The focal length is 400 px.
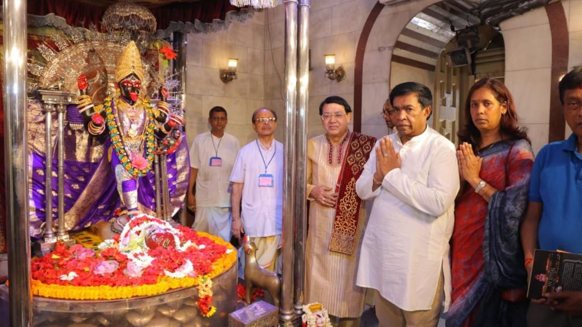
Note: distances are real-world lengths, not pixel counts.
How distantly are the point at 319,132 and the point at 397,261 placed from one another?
4138 mm

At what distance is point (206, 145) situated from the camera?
16.2 ft

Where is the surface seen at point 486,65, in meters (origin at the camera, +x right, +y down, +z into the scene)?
(3.71, -1.87, 7.62)

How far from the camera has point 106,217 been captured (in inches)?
164

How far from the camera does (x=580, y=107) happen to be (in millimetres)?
1680

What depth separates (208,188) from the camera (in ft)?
15.8

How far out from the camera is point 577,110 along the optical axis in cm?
169

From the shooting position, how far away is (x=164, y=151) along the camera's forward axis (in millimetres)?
4141

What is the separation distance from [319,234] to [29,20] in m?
3.42

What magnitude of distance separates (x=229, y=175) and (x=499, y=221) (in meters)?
3.41

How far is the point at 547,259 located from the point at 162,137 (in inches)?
137

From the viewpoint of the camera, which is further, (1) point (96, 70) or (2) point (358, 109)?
(2) point (358, 109)

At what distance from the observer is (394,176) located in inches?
86.0

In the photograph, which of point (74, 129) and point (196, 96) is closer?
point (74, 129)

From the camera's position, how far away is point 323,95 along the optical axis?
6.14 m

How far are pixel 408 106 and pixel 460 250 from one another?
85 centimetres

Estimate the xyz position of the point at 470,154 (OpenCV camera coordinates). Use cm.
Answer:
(95, -5, 213)

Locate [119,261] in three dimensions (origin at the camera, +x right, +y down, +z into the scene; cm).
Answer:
(-112, 65, 263)

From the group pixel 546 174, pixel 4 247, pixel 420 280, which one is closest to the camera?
pixel 546 174

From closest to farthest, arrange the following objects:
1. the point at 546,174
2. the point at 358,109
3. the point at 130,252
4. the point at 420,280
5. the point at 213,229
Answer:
the point at 546,174 < the point at 420,280 < the point at 130,252 < the point at 213,229 < the point at 358,109

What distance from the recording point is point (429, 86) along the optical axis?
6.38 meters

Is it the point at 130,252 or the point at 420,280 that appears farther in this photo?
the point at 130,252

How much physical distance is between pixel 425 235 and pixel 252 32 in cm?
545
